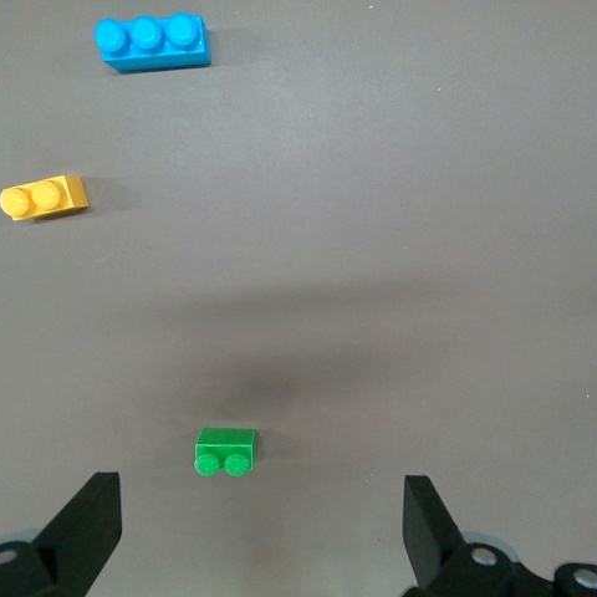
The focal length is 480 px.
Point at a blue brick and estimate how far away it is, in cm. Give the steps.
Location: (146, 42)
Opposite edges: (99, 46), (207, 38)
Size in pixels = √((207 − 99)² + (46 − 38)²) = 108 px
Real size ≈ 9.5 cm
Distance = focal length × real size / size in pixels = 480 × 9.5 / 108 = 42.2 cm
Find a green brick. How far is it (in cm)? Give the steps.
Location: (220, 448)
Opposite edges: (195, 452), (254, 452)
Size in pixels = 254 − 195 = 59 px
Real size ≈ 6.5 cm
Distance = focal length × real size / size in pixels = 480 × 6.5 / 59 = 52.9 cm
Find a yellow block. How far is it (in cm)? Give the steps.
Location: (60, 193)
Opposite edges: (39, 181), (46, 215)
Size in pixels = √((46 − 39)² + (215 − 181)²) = 35 px
Real size ≈ 3.2 cm
Distance = focal length × real size / size in pixels = 480 × 3.2 / 35 = 43.9 cm
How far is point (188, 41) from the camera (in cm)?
42.4
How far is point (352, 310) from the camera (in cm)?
53.8
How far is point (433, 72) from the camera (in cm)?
47.7
